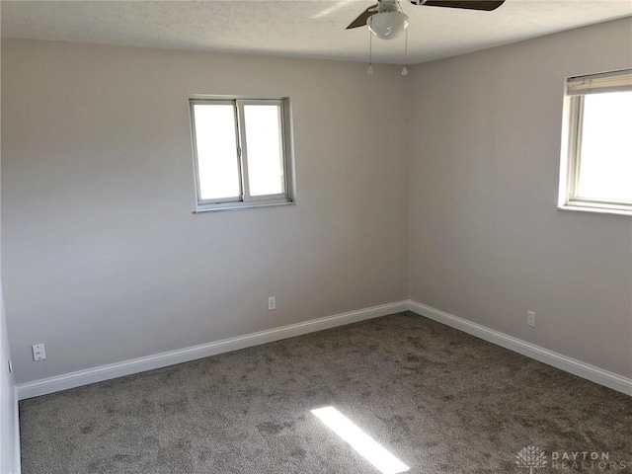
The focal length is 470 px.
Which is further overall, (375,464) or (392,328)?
(392,328)

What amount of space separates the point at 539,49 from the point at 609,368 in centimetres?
216

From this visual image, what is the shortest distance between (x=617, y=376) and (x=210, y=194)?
3.10 meters

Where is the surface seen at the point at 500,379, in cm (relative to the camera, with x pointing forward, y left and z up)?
(321, -125, -97)

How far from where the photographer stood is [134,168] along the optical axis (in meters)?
3.32

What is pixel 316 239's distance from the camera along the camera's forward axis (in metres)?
4.11

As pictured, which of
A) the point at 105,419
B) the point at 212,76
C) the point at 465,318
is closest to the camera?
the point at 105,419

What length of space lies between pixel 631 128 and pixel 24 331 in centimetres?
408

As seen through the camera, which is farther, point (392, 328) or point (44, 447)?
point (392, 328)

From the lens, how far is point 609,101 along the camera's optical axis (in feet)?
9.78

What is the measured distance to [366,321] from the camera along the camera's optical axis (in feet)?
14.5

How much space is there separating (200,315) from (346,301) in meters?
1.35

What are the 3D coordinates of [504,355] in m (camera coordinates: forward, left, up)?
(3.58, -1.42, -0.90)

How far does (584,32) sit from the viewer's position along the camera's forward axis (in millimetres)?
2939

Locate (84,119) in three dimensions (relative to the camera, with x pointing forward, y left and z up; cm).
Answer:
(313, 153, 77)

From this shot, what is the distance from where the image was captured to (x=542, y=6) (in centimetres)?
249

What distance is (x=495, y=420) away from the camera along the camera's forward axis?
274cm

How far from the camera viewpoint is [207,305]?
3734mm

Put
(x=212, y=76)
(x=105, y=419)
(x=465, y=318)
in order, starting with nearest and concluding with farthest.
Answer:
1. (x=105, y=419)
2. (x=212, y=76)
3. (x=465, y=318)

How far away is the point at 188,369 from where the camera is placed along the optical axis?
11.6 ft

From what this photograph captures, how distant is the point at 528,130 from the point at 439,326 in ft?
6.01

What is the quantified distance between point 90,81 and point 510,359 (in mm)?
3521

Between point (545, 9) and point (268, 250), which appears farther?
point (268, 250)
